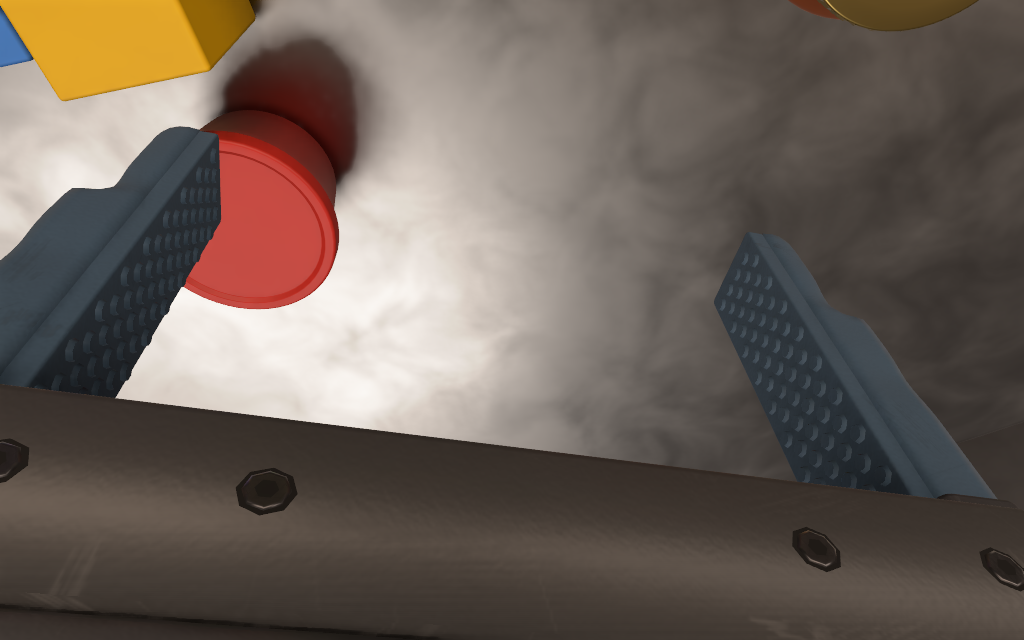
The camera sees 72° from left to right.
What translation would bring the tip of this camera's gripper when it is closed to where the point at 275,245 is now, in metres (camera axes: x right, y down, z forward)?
(-0.109, -0.015, 0.185)

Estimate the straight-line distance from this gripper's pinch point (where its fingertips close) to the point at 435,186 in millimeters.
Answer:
233

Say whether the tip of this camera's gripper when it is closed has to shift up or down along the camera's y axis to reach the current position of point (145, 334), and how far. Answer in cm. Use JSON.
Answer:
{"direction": "down", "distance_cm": 2.3}

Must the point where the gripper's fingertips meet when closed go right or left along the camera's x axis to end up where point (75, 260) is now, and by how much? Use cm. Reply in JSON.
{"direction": "left", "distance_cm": 5.5}

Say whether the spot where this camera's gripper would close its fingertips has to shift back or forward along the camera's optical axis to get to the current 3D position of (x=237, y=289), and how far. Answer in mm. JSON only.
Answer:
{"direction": "forward", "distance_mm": 202}

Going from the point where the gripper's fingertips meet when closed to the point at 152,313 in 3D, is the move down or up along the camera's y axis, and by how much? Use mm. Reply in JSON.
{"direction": "down", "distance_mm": 19}

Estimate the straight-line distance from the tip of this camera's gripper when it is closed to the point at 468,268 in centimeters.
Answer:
26.0

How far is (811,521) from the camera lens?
69 mm

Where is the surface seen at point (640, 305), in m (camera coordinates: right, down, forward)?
(0.078, -0.009, 0.428)

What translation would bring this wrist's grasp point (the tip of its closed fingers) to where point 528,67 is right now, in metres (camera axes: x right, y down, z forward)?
(0.013, -0.100, 0.183)

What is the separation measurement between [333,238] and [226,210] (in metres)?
0.05

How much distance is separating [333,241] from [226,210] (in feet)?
0.16

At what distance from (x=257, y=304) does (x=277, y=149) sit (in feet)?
0.28

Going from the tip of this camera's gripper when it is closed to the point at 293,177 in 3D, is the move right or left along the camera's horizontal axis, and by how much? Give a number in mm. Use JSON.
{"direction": "left", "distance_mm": 92}

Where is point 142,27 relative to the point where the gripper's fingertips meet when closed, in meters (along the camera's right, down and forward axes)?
(-0.132, -0.088, 0.108)

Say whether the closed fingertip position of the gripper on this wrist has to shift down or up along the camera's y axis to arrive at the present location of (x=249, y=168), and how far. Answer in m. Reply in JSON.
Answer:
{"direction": "up", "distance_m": 0.047}

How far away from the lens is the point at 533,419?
494 millimetres

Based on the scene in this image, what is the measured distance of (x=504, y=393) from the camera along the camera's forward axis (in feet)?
1.57

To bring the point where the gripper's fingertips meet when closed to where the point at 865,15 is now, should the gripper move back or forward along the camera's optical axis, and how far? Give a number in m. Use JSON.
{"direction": "forward", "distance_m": 0.072}

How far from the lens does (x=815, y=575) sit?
6.4 cm
